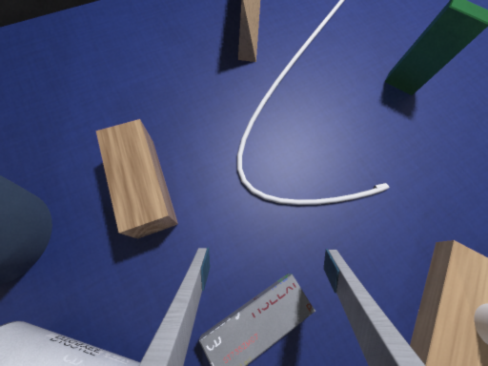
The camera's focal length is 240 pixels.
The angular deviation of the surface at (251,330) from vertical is 90 degrees.
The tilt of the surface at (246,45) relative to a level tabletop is 89 degrees.
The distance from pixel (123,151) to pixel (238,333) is 147 mm.
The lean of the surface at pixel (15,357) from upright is 33 degrees.
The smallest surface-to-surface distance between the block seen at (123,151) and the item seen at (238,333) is 77 mm.
